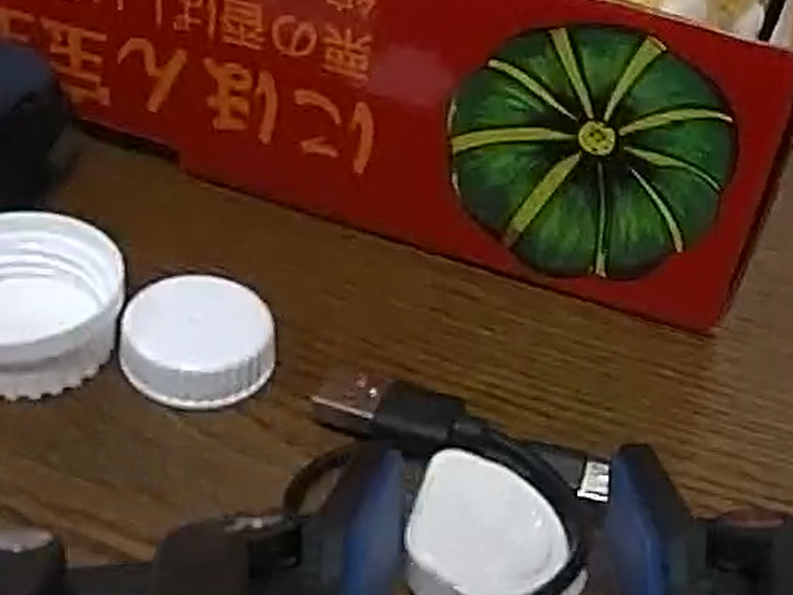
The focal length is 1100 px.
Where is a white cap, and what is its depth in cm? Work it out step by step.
Position in the image: (200, 341)
Edge pixels: (120, 342), (273, 342)
Apparent size = 273 − 120 = 153 px
Actual size ≈ 2.8 cm
Depth = focal length × actual size ÷ apparent size = 1100 × 2.8 ÷ 153 = 20.1 cm
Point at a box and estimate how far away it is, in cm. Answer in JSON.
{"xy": [594, 148], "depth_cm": 22.0}
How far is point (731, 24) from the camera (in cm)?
29.8
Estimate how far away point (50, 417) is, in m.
0.182
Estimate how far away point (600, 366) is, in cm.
22.3
